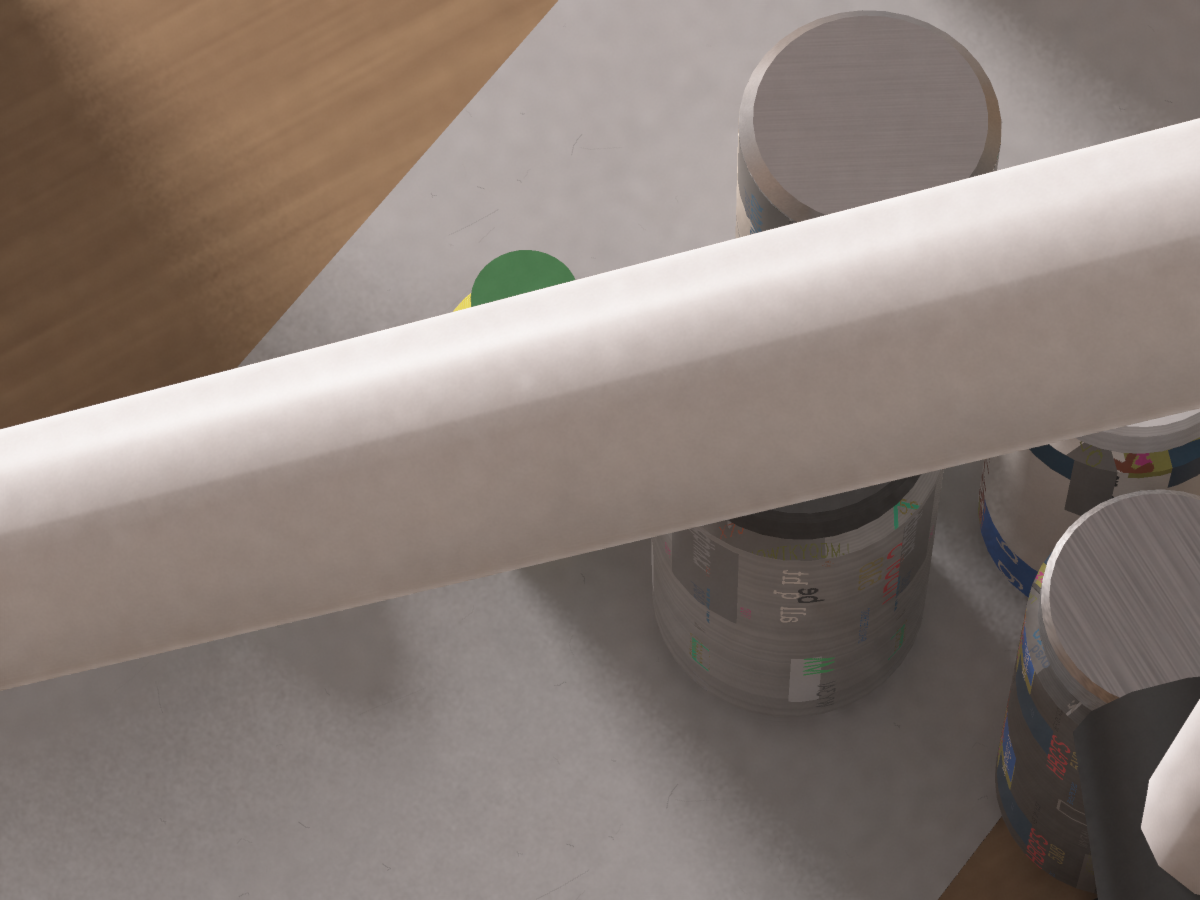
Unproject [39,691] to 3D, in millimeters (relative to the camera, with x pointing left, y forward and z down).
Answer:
(164, 1267, 71)

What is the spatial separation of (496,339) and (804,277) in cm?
6.0

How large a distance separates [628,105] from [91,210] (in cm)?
16.9

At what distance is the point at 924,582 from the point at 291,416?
46.6 cm

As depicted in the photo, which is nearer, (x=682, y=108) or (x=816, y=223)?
(x=816, y=223)

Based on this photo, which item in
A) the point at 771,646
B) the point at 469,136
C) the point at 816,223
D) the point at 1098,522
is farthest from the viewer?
the point at 469,136

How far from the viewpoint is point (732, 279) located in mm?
760

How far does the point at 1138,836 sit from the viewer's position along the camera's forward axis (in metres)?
1.027

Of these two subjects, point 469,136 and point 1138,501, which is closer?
point 1138,501

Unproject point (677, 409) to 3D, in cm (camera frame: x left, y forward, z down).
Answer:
(-1.4, 75.8, -0.7)

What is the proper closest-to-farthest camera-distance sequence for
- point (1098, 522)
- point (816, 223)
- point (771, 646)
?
point (816, 223), point (1098, 522), point (771, 646)

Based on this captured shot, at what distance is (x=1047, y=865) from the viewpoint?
1228mm

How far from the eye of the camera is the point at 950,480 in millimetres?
1289

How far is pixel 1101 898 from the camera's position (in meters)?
1.040

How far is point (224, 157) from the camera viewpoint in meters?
1.338

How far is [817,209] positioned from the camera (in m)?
1.203

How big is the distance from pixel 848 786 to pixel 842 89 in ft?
0.661

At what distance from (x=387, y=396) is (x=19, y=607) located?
8.5 cm

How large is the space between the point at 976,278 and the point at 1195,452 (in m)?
0.440

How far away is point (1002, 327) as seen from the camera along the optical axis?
2.419 ft

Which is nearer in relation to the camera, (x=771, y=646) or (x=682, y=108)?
(x=771, y=646)

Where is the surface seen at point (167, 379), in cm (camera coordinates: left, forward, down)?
(13.1, 130.8, -2.1)

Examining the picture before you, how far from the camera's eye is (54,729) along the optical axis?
1.262 meters
